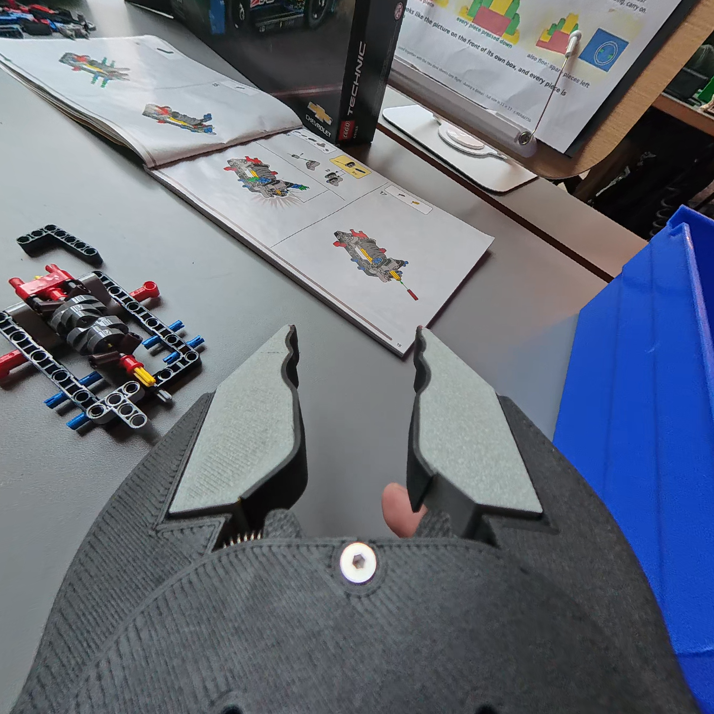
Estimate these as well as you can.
Does the camera see the blue bin near x=637, y=386 at a greater distance than the bench near x=239, y=270?
Answer:
no
In this image, which is closer: pixel x=590, y=341 or pixel x=228, y=52?
Answer:
pixel x=590, y=341
Find the real distance, not the image one, between the blue bin near x=637, y=386 and the bench near x=239, y=270. Give it in cm. Leave out the unit.
Answer:
25.4
What's the 3D distance pixel x=657, y=55 to pixel x=590, y=341, in cm? Leave out the unit.
Answer:
27.6
What's the as-the-crow-flies distance from pixel x=457, y=23 to pixel x=685, y=100, in cm? Leave out the unit.
Answer:
138.1
